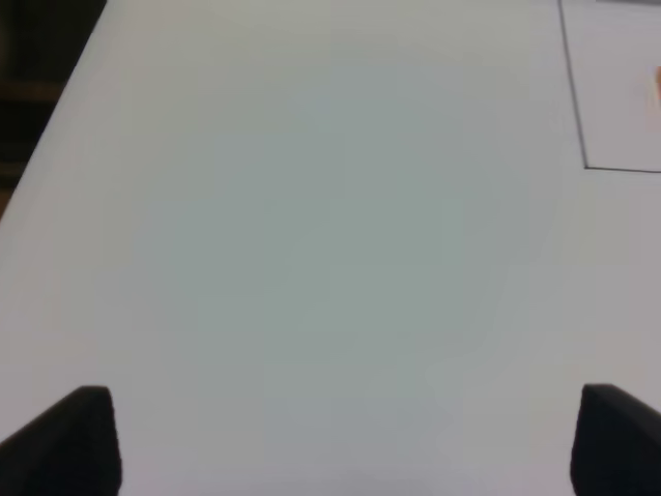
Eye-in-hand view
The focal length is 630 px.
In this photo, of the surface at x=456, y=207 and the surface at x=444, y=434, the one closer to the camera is the surface at x=444, y=434.
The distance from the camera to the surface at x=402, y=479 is 39.0 centimetres.
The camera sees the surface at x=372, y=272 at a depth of 47.7 centimetres.
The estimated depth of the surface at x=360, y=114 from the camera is 57.1 centimetres.
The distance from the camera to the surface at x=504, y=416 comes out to 41.5 centimetres.
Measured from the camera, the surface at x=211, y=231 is 49.6 centimetres away.
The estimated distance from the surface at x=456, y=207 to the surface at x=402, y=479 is 22.4 centimetres.
